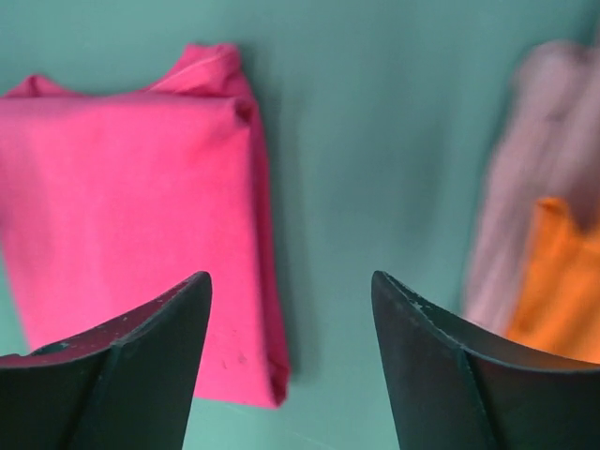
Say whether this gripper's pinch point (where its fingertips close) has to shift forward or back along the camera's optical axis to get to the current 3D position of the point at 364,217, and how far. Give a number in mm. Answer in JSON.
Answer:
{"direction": "forward", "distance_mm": 66}

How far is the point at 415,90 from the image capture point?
19.2cm

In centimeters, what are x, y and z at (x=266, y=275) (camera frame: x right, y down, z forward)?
(-2.1, 2.9, 22.9)

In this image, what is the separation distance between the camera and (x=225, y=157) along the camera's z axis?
0.667 feet

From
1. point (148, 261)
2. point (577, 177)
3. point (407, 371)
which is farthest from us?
point (148, 261)

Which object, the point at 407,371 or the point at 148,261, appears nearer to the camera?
the point at 407,371

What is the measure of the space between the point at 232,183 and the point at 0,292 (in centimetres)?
29.1

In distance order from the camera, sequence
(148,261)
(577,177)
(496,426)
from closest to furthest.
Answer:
1. (496,426)
2. (577,177)
3. (148,261)

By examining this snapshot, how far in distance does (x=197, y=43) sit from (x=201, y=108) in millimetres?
61

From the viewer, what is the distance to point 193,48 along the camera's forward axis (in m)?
0.221

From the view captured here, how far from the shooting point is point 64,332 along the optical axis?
278mm

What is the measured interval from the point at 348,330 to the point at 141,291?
0.138 meters

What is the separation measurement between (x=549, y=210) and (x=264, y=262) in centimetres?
15.3

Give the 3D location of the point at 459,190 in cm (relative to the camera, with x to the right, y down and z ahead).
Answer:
(8.5, -2.0, 19.6)

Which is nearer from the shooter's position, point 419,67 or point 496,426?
point 496,426

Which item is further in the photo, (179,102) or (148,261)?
(148,261)

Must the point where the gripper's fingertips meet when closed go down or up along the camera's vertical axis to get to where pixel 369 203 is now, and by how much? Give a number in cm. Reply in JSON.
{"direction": "up", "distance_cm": 3.4}

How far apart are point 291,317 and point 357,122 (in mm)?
132

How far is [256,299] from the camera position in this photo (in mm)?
214

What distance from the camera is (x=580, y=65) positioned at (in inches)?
6.57

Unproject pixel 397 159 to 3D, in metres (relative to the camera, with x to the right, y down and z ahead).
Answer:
(0.054, -0.038, 0.202)

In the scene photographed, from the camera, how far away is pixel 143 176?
22.6 centimetres

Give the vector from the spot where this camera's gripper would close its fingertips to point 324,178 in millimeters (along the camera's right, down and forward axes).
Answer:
(18, -50, 69)

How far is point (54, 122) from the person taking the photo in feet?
0.761

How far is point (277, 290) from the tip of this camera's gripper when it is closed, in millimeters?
95

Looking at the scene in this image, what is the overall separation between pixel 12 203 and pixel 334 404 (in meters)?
0.273

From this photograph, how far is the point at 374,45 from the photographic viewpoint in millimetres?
193
